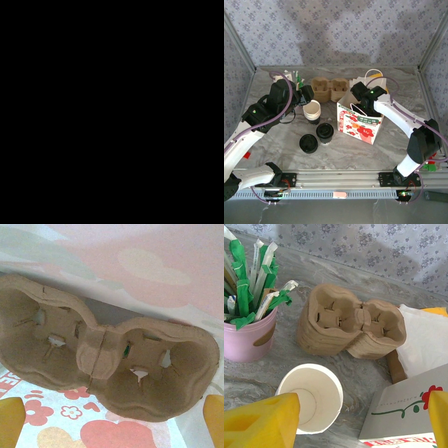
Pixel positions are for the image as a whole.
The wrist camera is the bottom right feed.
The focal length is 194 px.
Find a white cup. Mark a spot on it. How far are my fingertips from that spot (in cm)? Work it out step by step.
Where the fingertips would meet: at (363, 402), depth ≈ 9.3 cm
White cup: at (310, 397), depth ≈ 35.2 cm
Forward = object depth - fingertip depth = 35.2 - 9.3 = 25.9 cm
Right of the fingertips ≈ -9.3 cm
Down from the fingertips ≈ 8.9 cm
Straight-line distance = sqrt(forward^2 + right^2 + down^2) = sqrt(25.9^2 + (-9.3)^2 + 8.9^2) = 28.9 cm
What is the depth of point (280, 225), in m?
0.53
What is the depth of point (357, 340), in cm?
39.5
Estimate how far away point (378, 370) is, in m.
0.50
